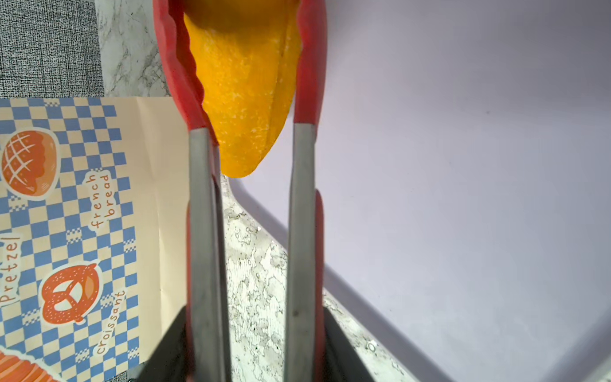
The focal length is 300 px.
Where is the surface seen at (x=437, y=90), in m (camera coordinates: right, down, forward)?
(0.074, -0.055, 0.181)

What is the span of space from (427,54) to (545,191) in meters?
0.087

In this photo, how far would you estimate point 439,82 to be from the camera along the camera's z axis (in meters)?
0.180

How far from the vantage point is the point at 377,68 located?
19.9 cm

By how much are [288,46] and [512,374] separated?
20.0cm

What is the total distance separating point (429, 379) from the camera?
21.5 centimetres

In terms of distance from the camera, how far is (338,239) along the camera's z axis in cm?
24.6

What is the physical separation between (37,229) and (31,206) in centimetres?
1.9

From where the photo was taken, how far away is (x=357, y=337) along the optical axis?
25.7cm

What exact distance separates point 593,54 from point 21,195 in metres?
0.364

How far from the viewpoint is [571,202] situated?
0.160 meters

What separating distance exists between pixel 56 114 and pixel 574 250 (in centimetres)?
36.2

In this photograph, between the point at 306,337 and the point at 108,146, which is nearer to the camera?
the point at 306,337

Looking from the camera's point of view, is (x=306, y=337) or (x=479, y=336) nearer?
(x=306, y=337)

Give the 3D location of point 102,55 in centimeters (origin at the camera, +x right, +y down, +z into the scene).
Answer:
(-43.2, -26.8, 54.5)

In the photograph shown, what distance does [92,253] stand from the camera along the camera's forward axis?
0.260 metres

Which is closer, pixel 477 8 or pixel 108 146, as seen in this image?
pixel 477 8

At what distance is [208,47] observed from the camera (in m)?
0.108

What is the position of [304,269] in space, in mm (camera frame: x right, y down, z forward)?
(-1, 17, 74)

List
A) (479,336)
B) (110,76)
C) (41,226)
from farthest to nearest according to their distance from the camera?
(110,76), (41,226), (479,336)

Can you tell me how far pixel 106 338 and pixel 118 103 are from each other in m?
0.221

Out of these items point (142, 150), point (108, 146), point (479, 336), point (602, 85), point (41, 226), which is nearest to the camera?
point (602, 85)

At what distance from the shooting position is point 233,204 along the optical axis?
33.3 centimetres
